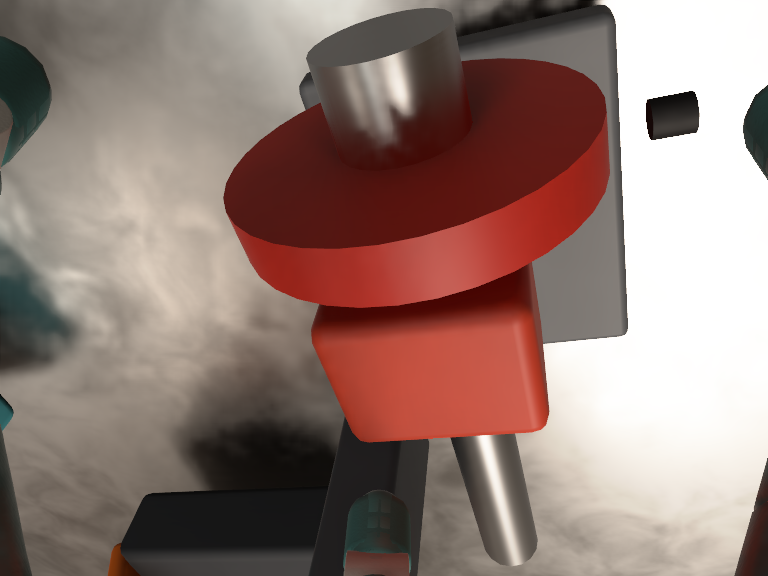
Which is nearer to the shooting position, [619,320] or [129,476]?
[619,320]

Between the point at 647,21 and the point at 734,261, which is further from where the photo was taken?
the point at 734,261

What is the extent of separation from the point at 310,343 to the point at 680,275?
0.237m

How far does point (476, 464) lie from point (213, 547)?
1.017 feet

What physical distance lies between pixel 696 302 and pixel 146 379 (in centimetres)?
38.9

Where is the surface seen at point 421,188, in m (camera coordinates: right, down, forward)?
(0.008, -0.022, 0.138)

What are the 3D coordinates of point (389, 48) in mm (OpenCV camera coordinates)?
(1, -53, 138)

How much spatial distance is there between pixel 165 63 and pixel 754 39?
0.912 ft

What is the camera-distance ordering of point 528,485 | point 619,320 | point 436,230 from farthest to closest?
point 528,485, point 619,320, point 436,230

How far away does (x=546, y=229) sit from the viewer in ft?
0.432

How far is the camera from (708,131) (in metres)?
0.303

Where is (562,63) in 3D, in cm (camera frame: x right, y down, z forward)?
(7.5, -9.5, 26.3)

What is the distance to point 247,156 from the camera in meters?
0.181

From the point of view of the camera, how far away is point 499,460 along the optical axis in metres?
0.227

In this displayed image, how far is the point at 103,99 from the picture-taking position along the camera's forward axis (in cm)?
33.5

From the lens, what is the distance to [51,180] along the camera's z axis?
37.3 centimetres

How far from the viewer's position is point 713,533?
0.509 meters

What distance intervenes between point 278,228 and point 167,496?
44.1cm

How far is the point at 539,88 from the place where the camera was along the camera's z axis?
16.4 cm

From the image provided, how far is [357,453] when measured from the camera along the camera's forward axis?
0.840 feet

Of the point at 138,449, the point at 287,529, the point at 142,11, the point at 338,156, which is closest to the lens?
the point at 338,156

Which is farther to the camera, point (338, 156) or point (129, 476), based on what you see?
point (129, 476)

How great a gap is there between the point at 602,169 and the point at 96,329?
1.333 feet
